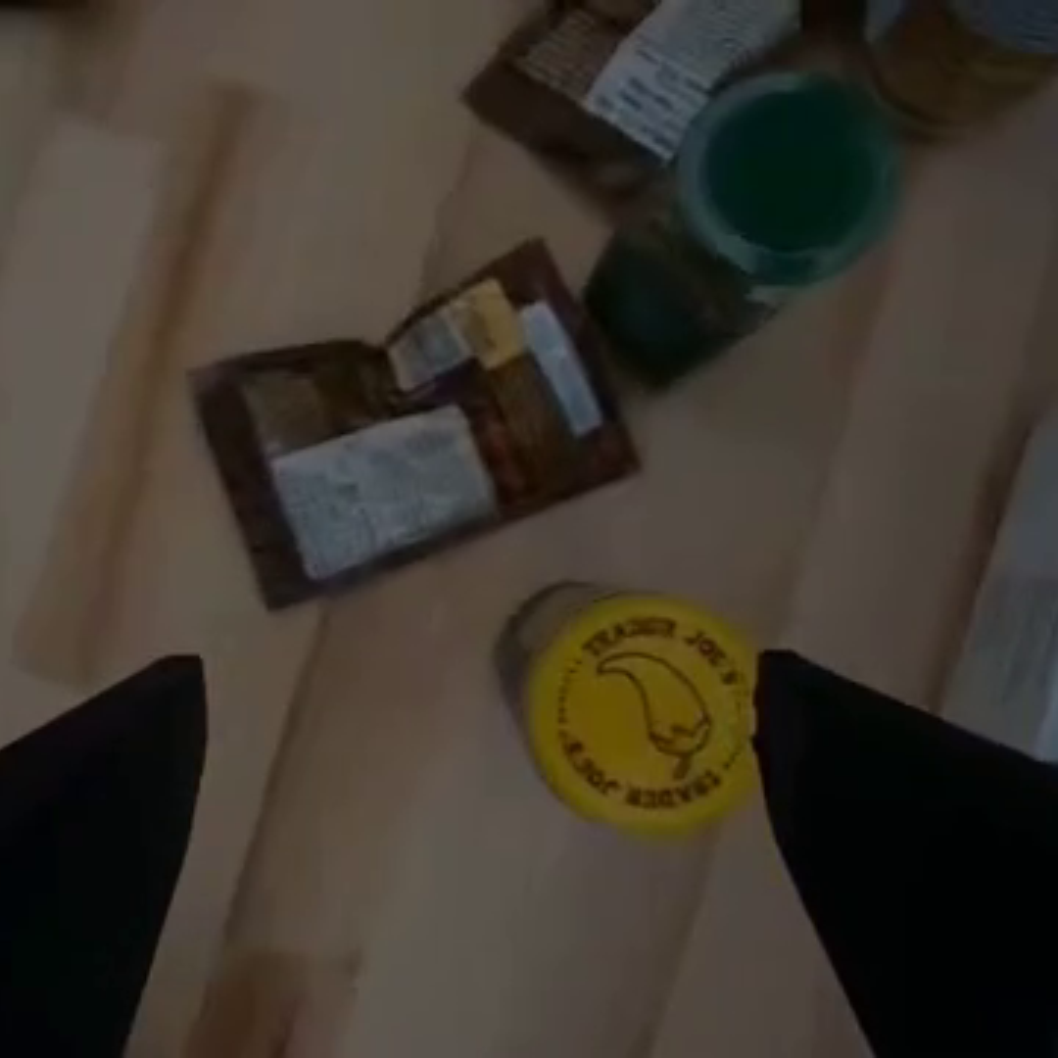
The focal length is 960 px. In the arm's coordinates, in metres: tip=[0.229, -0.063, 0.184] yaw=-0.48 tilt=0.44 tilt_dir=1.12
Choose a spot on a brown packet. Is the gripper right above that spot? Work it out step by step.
Brown packet: at (412, 442)
Where the gripper would land: (438, 652)
Error right in the picture ≈ -0.007 m
Error up in the picture ≈ 0.064 m
Picture right, in the arm's axes = (cos(yaw), sin(yaw)) = (cos(-0.48), sin(-0.48)) = (0.887, -0.462)
Picture up, in the arm's axes = (-sin(yaw), cos(yaw)) = (0.462, 0.887)
Move = error right · picture right + error up · picture up = -0.007 · (0.887, -0.462) + 0.064 · (0.462, 0.887) = (0.023, 0.060) m
Target = tip + move = (0.229, -0.063) + (0.023, 0.060) = (0.252, -0.003) m
Length of the move = √(0.023² + 0.060²) = 0.064 m
Lined up (within 0.02 m)? 0.064 ≥ 0.02, so no
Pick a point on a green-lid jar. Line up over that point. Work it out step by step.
Green-lid jar: at (774, 192)
Where the gripper would land: (438, 652)
Error right in the picture ≈ 0.066 m
Error up in the picture ≈ 0.095 m
Picture right, in the arm's axes = (cos(yaw), sin(yaw)) = (cos(-0.48), sin(-0.48)) = (0.887, -0.462)
Picture up, in the arm's axes = (-sin(yaw), cos(yaw)) = (0.462, 0.887)
Move = error right · picture right + error up · picture up = 0.066 · (0.887, -0.462) + 0.095 · (0.462, 0.887) = (0.102, 0.054) m
Target = tip + move = (0.229, -0.063) + (0.102, 0.054) = (0.331, -0.009) m
Length of the move = √(0.102² + 0.054²) = 0.115 m
Lined up before the move (within 0.02 m)? 0.115 ≥ 0.02, so no
